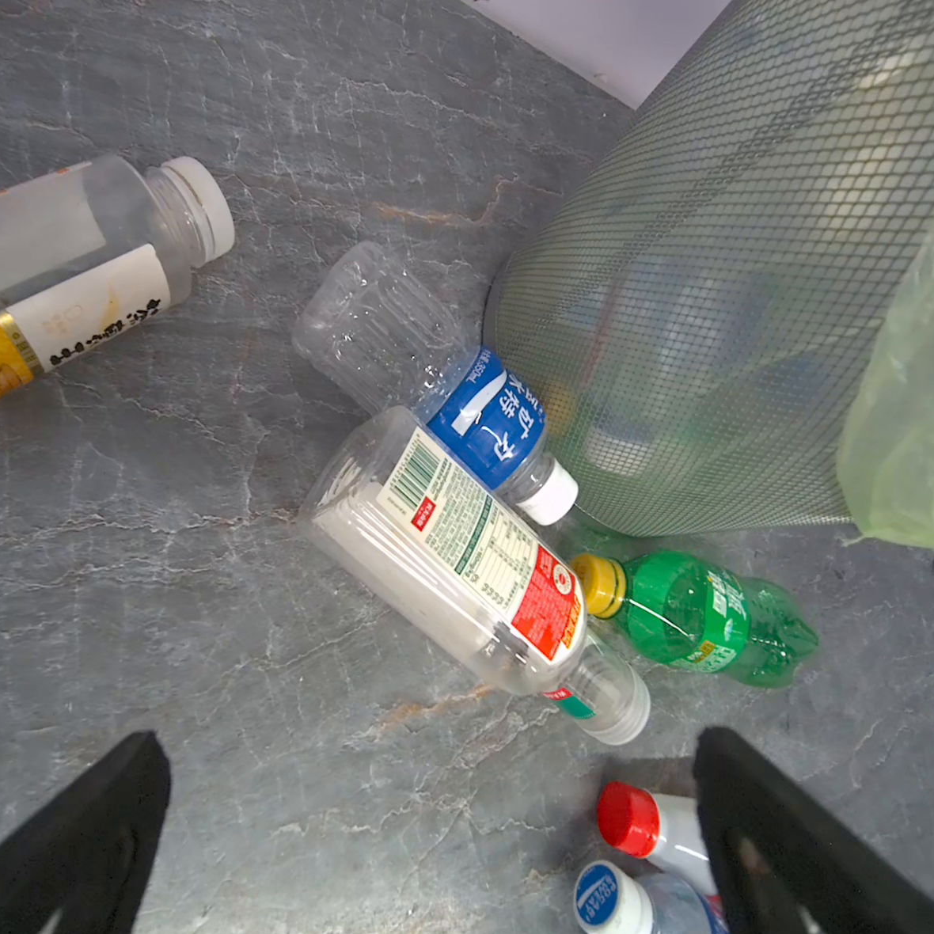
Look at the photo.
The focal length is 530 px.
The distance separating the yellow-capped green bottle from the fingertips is 0.254m.
